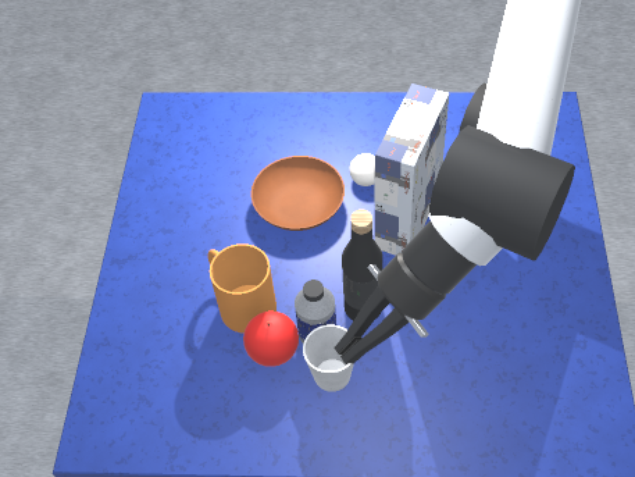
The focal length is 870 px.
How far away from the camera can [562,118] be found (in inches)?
62.54

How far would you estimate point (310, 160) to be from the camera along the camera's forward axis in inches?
59.61

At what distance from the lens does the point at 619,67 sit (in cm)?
267.7

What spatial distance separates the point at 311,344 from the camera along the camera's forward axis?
1.268 m

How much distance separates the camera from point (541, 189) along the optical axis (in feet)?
2.821

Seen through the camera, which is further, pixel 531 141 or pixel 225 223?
pixel 225 223

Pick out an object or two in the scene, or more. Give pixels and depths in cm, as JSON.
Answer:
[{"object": "bottle", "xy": [359, 262], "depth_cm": 123.4}, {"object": "bowl", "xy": [298, 192], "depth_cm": 151.3}, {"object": "cup", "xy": [327, 358], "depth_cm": 131.3}, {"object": "mug", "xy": [241, 277], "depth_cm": 138.5}]

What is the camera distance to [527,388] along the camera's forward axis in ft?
4.186

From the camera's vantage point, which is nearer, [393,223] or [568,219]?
[393,223]

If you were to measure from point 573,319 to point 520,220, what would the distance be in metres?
0.531

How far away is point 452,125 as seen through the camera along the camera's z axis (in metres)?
1.592

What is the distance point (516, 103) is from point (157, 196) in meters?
0.785

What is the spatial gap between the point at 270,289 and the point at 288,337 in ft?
0.268

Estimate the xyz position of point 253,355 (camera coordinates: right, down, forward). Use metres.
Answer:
(-0.094, 0.171, 1.280)

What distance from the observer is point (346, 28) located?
9.343 ft

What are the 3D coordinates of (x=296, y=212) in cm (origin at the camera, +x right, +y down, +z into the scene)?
(-3.6, -4.5, 148.7)

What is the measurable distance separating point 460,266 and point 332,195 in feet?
1.935
